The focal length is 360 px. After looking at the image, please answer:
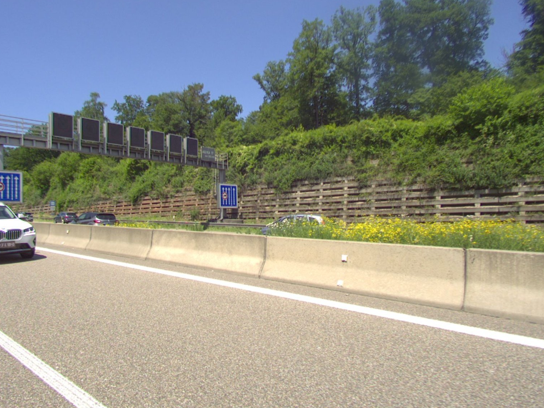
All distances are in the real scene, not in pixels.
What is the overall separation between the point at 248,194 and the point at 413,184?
1651 cm

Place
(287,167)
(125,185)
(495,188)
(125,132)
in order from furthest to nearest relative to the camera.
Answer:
1. (125,185)
2. (287,167)
3. (125,132)
4. (495,188)

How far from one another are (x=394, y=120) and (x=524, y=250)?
28.1 meters

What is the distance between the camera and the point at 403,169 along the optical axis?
95.7 ft

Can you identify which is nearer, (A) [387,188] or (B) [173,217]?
(A) [387,188]

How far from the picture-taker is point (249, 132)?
6868 centimetres

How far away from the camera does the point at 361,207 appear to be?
1203 inches

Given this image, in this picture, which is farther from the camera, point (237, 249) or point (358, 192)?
point (358, 192)

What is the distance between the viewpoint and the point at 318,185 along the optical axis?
109 feet

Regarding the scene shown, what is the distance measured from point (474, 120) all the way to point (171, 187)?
3405 cm

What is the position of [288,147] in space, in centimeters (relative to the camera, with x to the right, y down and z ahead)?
(161, -552, 3632)

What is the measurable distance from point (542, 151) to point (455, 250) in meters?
23.8

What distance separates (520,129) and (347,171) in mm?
12046

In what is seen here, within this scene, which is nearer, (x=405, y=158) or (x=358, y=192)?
(x=405, y=158)

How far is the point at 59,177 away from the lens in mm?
66234

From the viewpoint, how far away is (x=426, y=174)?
27.5 metres

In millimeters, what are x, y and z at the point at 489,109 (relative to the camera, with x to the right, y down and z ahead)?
(14893, -6346, 25945)

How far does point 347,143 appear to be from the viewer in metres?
32.2

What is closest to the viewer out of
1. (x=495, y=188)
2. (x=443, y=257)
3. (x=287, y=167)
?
(x=443, y=257)

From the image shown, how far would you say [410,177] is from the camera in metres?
28.4

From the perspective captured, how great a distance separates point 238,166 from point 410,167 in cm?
1757

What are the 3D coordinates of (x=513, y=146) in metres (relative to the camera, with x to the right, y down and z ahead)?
(15.75, -3.66, 24.88)

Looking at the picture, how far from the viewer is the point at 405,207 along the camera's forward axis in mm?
28288
